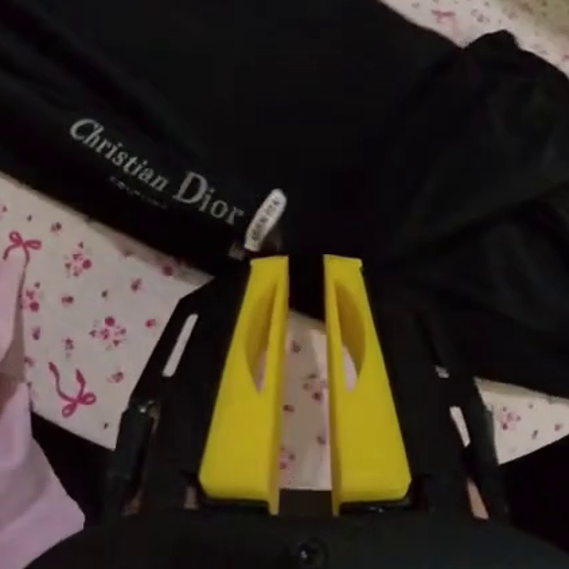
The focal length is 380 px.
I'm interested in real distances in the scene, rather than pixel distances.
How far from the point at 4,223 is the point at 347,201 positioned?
293 millimetres

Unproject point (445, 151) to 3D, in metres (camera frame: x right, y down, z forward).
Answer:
(0.141, -0.115, 0.302)

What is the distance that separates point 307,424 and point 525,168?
29.6 cm

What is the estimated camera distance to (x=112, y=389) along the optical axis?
27.3 cm

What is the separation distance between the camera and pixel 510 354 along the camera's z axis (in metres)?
0.29

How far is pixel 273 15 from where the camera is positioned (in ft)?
1.01

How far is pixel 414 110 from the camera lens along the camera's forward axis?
310 millimetres

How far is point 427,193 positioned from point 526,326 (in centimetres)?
14.9

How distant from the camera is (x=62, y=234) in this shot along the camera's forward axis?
0.28 meters

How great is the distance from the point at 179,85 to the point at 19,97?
144 millimetres

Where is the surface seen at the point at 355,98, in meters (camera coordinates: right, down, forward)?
(0.062, -0.163, 0.308)

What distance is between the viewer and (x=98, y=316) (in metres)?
0.28

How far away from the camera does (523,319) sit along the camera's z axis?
0.30 metres

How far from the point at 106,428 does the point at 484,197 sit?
36.5 cm

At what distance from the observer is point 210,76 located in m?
0.29

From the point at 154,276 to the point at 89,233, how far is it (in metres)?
0.07

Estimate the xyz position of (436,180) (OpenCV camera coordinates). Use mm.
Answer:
(128, -86, 298)

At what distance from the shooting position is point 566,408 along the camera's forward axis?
303 millimetres
